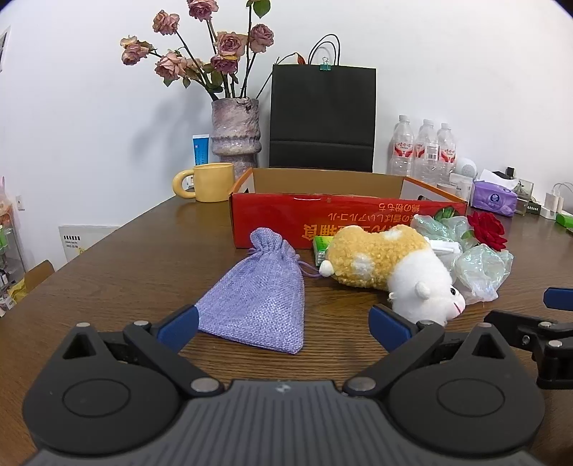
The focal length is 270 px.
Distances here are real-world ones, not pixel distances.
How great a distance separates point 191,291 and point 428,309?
0.684ft

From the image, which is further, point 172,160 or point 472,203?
point 172,160

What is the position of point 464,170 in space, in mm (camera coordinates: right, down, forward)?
(529, -206, 638)

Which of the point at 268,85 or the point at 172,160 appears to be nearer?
the point at 268,85

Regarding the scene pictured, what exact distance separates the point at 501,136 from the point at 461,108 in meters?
0.195

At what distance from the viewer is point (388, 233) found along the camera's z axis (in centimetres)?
23.8

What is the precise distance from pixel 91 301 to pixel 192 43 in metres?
0.793

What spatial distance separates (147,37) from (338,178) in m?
0.807

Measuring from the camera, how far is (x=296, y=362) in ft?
0.551

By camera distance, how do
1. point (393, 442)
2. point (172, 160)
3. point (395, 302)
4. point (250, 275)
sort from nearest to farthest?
1. point (393, 442)
2. point (395, 302)
3. point (250, 275)
4. point (172, 160)

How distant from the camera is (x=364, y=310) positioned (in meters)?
0.220

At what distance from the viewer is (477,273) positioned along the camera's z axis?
0.205m

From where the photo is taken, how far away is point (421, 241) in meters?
0.225

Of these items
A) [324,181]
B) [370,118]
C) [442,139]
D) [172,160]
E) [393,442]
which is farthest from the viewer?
[172,160]

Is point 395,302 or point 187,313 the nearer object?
point 187,313

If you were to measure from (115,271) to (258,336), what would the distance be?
209mm

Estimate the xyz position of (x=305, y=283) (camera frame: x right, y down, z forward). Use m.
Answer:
(0.021, 0.042, 0.263)

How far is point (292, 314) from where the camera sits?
0.635 ft

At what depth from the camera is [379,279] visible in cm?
22.6

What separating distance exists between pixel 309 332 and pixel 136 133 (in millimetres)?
864

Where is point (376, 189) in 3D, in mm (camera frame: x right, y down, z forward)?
(191, -107, 529)

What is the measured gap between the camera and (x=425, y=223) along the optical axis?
295mm

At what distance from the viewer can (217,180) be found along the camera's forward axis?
546mm
